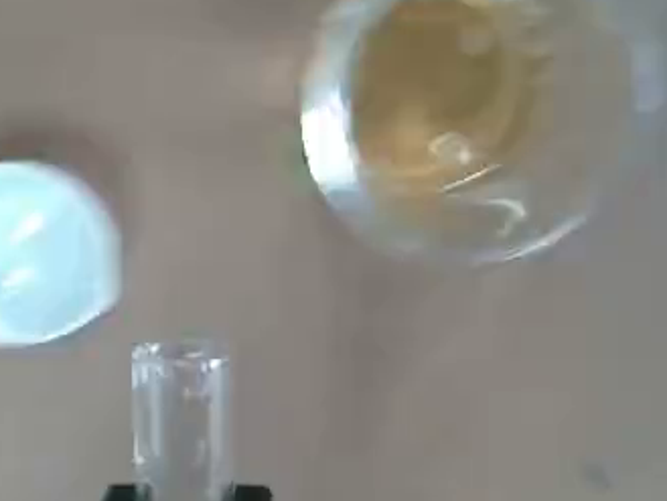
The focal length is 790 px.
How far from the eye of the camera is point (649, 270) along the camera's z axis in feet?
1.050

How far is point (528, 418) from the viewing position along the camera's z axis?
33.6 centimetres

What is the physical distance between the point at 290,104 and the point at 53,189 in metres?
0.089

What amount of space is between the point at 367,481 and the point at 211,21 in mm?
199

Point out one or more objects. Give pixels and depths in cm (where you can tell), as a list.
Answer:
- little white dish (17, 252): 26.8 cm
- clear test tube (177, 455)

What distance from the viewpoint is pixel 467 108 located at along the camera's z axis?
272 mm

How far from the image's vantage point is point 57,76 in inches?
10.63

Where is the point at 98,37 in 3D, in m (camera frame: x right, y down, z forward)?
(-0.082, -0.074, 0.267)

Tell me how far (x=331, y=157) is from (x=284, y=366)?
139 millimetres

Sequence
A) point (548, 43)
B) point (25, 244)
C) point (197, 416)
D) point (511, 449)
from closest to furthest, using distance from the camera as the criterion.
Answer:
point (197, 416)
point (548, 43)
point (25, 244)
point (511, 449)

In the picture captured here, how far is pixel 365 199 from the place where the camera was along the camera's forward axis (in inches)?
7.88

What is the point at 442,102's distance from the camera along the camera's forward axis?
0.894ft

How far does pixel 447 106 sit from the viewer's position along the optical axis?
273 mm

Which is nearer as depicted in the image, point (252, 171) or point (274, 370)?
point (252, 171)

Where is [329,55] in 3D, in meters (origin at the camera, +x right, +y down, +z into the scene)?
(-0.002, -0.051, 0.208)

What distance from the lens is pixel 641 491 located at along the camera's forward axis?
1.160 feet

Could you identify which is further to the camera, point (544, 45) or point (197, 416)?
point (544, 45)

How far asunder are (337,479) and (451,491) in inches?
1.95
